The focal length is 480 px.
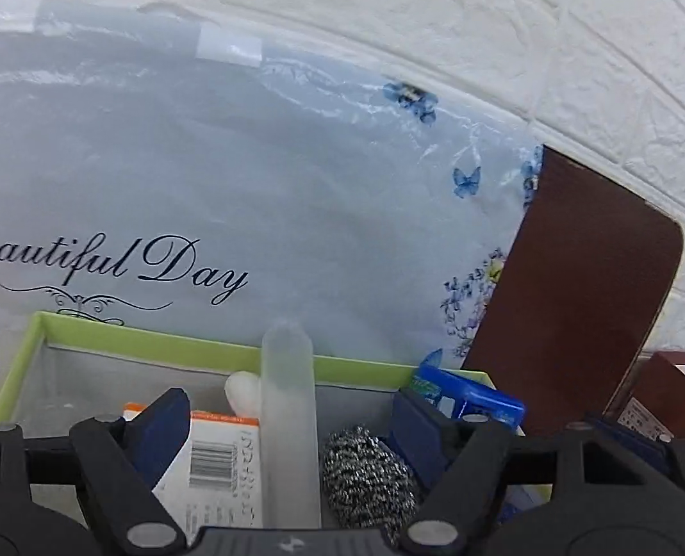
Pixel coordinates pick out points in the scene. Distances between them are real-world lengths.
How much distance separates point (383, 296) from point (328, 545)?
0.692 feet

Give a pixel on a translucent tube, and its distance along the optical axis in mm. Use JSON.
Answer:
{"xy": [288, 373], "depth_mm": 239}

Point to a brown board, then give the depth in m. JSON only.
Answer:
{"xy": [586, 283], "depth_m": 0.314}

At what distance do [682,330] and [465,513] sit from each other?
0.522 m

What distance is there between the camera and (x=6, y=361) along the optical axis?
219 millimetres

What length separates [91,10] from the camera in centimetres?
16.6

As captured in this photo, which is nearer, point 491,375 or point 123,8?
point 123,8

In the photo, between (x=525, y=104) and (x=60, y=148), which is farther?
(x=525, y=104)

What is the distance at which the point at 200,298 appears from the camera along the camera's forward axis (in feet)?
0.774

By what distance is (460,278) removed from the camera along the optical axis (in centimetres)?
27.7

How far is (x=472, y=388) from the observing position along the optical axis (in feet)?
0.799

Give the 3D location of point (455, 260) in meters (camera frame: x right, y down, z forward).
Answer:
(0.066, -0.010, 0.270)

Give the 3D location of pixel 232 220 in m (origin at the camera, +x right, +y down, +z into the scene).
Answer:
(-0.052, -0.028, 0.222)

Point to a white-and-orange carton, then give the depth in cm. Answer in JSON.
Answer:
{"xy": [221, 462], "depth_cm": 19.4}

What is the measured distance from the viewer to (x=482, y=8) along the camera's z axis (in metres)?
0.231

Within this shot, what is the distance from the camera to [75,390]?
0.231 m

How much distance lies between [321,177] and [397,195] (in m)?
0.042

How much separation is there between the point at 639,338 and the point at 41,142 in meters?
0.461

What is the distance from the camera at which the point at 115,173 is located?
196mm

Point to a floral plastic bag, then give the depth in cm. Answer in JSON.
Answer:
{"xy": [170, 180], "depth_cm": 20.5}

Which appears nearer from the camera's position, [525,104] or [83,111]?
[83,111]

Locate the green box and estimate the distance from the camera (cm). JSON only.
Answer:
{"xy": [144, 337], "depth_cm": 23.0}
